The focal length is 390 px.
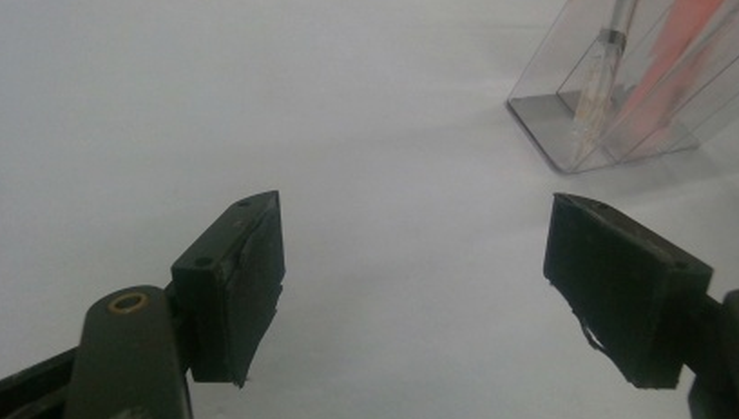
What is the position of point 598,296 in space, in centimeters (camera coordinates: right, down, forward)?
(4.8, 1.8, 8.1)

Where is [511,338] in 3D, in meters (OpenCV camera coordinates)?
(0.054, 0.048, 0.147)

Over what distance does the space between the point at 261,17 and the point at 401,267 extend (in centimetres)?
16.8

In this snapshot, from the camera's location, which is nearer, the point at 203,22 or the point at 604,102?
the point at 604,102

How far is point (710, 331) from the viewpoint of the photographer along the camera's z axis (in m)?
0.062

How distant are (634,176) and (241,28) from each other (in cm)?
23.4

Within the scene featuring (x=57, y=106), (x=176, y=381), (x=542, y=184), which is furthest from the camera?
(x=542, y=184)

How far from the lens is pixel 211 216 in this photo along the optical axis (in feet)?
0.487

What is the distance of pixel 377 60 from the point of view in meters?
0.226

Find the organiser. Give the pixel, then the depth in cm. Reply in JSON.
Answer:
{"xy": [616, 95], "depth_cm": 17.9}

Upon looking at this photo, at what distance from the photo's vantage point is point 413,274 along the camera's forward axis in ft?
0.502

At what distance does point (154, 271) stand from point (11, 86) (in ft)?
0.351

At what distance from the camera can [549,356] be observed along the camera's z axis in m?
0.146

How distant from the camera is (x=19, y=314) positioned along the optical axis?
11.7cm

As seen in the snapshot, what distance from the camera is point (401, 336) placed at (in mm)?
138

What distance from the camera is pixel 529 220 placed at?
0.182 meters

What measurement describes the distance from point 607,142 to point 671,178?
0.074m

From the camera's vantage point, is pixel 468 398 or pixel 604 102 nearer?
pixel 468 398
